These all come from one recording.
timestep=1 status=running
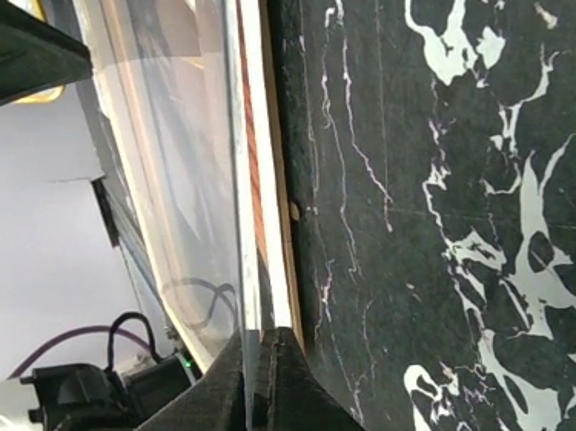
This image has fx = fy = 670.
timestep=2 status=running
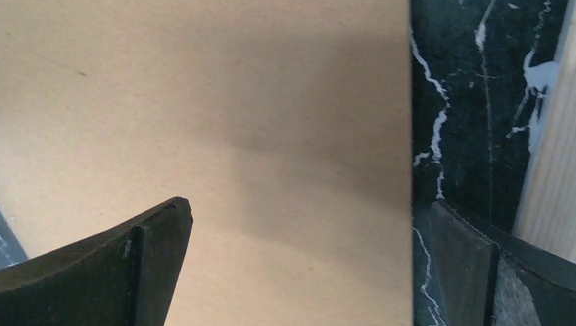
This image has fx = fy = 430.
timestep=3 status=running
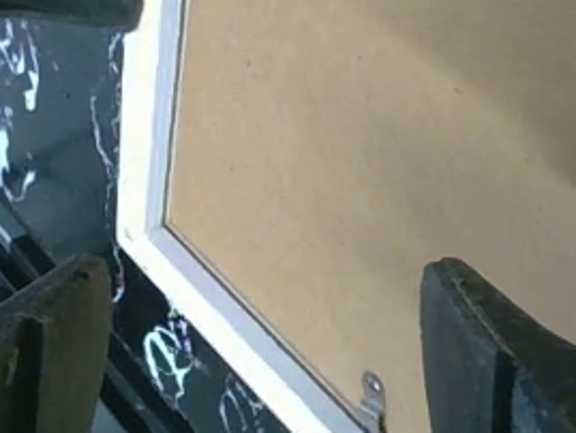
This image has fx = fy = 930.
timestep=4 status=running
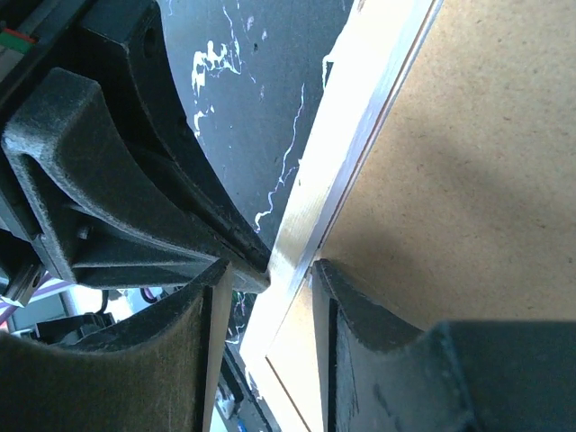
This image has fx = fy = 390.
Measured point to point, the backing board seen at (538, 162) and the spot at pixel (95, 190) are 10 cm apart.
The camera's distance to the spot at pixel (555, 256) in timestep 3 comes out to 18 cm.
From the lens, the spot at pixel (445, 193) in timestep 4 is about 10 cm away.
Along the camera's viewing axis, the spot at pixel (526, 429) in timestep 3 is 8 cm out.
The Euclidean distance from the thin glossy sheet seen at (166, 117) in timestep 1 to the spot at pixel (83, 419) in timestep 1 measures 27 cm.
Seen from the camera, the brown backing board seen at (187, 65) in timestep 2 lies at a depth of 17 cm.
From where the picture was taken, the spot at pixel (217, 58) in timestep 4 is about 20 cm away.
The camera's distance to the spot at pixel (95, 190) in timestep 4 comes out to 10 cm.
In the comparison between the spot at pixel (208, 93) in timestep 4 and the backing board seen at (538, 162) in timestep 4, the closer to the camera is the backing board seen at (538, 162) in timestep 4.
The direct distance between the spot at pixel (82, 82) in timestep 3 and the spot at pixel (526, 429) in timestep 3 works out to 27 cm.
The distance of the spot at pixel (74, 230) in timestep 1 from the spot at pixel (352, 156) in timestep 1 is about 69 cm.
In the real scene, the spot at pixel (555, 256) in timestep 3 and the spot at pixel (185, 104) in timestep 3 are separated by 12 cm, point to point.
